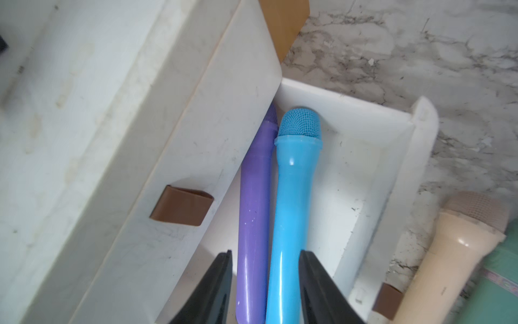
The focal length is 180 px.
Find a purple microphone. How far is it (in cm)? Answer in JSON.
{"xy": [253, 209], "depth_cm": 18.9}
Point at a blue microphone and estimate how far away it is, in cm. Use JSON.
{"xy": [294, 196], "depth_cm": 17.5}
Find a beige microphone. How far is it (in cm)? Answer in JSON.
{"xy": [449, 252], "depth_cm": 19.0}
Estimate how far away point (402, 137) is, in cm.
14.5
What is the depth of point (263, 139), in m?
0.192
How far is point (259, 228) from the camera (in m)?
0.189
